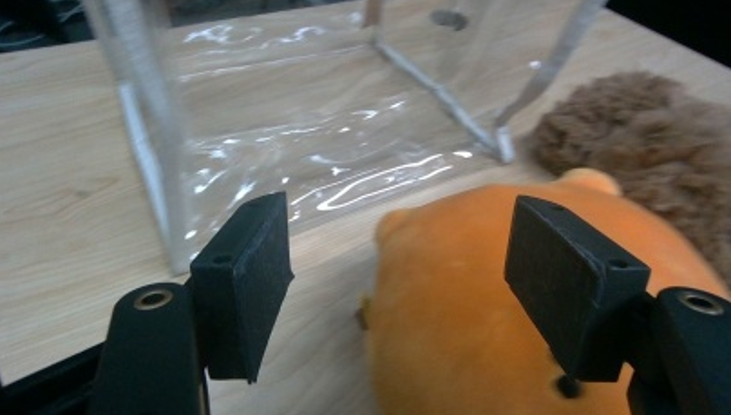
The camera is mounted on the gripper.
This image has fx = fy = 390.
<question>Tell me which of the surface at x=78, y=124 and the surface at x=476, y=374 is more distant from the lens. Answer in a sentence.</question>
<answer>As for the surface at x=78, y=124 and the surface at x=476, y=374, the farther away is the surface at x=78, y=124.</answer>
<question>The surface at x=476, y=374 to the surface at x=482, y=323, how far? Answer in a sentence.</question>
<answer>The surface at x=476, y=374 and the surface at x=482, y=323 are 1.6 centimeters apart.</answer>
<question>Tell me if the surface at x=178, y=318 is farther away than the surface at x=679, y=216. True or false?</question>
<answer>false</answer>
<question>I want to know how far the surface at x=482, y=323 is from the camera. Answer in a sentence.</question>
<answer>From where the picture was taken, the surface at x=482, y=323 is about 10.6 centimeters away.</answer>
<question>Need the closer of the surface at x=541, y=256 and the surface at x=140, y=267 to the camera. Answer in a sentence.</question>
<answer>In this photo, of the surface at x=541, y=256 and the surface at x=140, y=267, the one closer to the camera is the surface at x=541, y=256.</answer>
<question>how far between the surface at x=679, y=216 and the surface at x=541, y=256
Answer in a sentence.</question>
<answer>The distance of the surface at x=679, y=216 from the surface at x=541, y=256 is about 14.4 centimeters.</answer>
